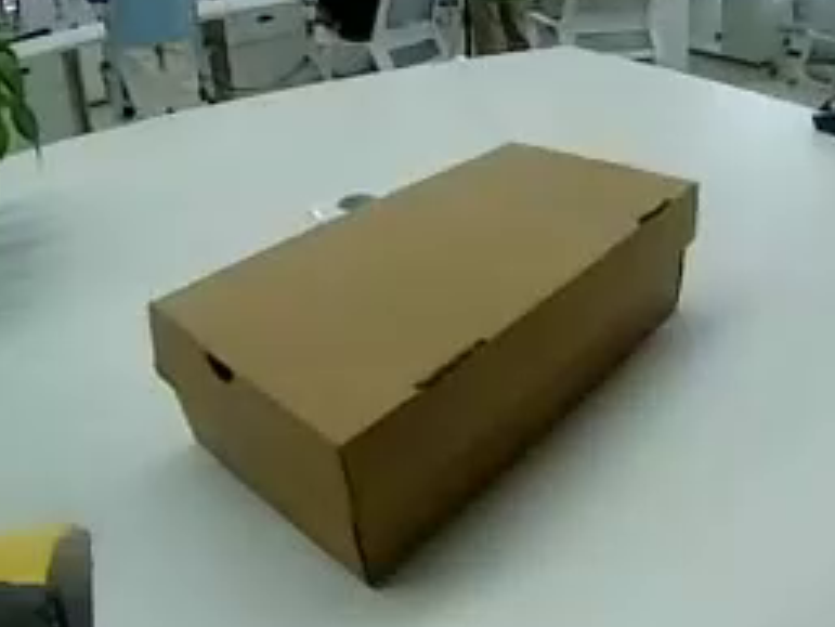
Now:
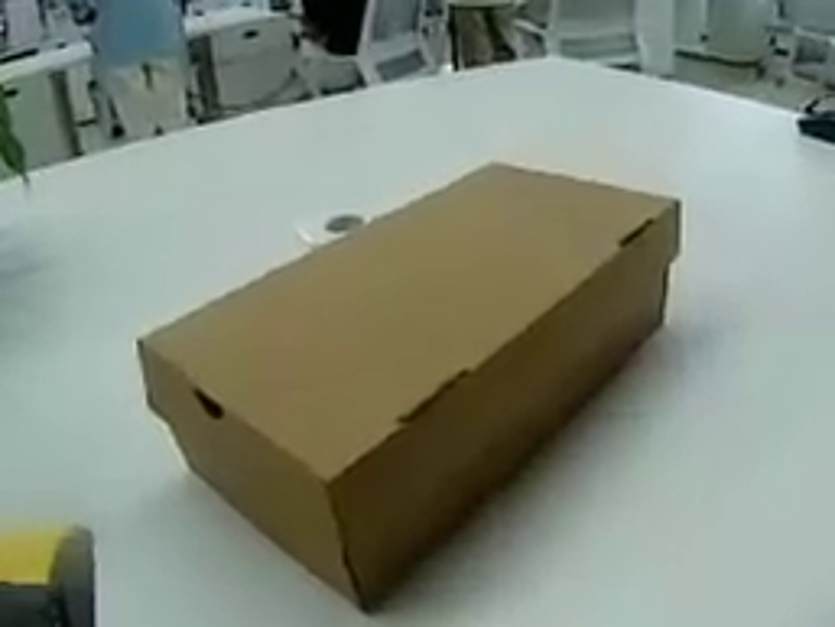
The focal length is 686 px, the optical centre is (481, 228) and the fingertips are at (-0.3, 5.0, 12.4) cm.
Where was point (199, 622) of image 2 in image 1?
[203, 593]
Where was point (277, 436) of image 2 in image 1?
[288, 401]
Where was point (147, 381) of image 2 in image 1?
[156, 346]
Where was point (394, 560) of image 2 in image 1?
[403, 534]
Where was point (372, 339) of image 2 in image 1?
[386, 308]
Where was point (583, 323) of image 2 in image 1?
[597, 302]
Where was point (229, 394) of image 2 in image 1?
[239, 359]
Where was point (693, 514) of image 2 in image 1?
[702, 501]
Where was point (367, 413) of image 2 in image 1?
[380, 382]
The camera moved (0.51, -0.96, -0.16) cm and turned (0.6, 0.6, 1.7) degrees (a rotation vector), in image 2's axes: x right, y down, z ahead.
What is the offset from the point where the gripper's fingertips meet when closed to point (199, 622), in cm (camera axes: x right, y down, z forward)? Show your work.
In image 1: (203, 593)
Lens distortion: too large to triangulate
Estimated depth ≈ 25.7 cm
Right of the camera ≈ -12.9 cm
Down from the camera ≈ 18.0 cm
Offset = (right, down, depth) - fingertips = (-12.9, 18.0, 25.7) - (-0.3, 5.0, 12.4) = (-12.6, 13.0, 13.3) cm
Between the fingers? no
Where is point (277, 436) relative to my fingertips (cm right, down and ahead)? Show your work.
In image 1: (288, 401)
Lens distortion: too large to triangulate
Estimated depth ≈ 24.7 cm
Right of the camera ≈ -7.8 cm
Down from the camera ≈ 8.0 cm
Offset = (right, down, depth) - fingertips = (-7.8, 8.0, 24.7) - (-0.3, 5.0, 12.4) = (-7.5, 3.0, 12.3) cm
Between the fingers? no
